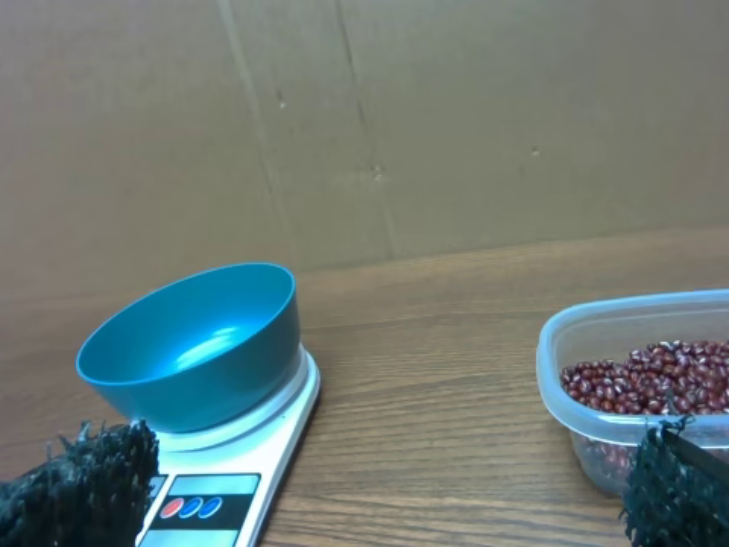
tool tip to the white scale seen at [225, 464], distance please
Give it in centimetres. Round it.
29
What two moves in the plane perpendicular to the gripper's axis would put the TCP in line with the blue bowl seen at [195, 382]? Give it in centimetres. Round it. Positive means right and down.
-13, 12
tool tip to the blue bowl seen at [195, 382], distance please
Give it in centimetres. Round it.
26
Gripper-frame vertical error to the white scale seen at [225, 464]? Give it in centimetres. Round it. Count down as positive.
19
